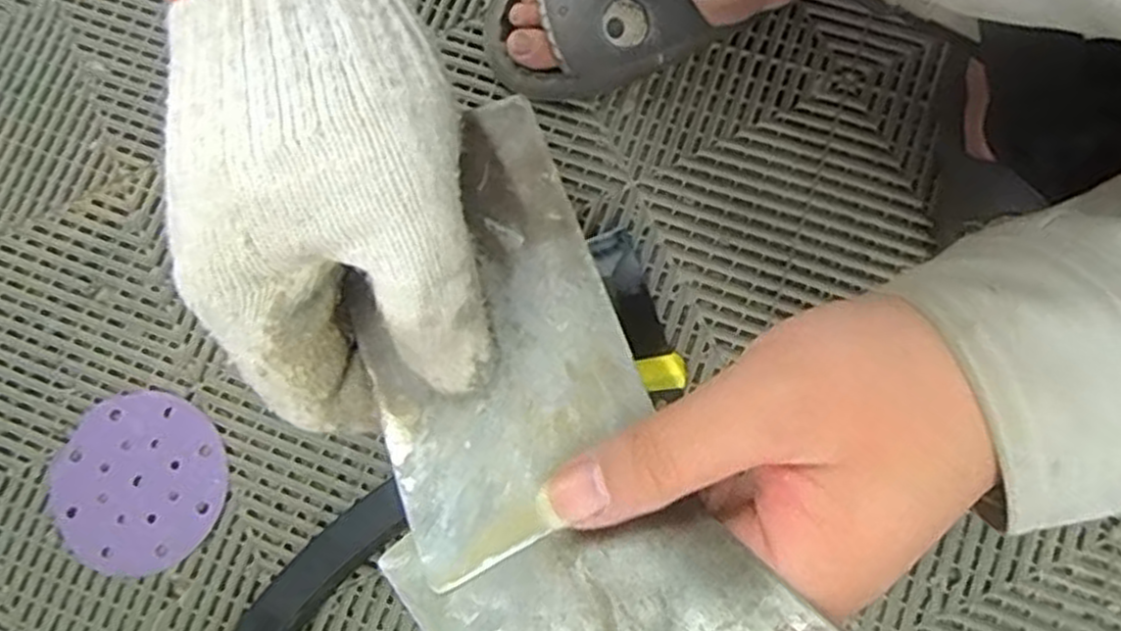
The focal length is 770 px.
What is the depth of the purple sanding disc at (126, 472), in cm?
62.1
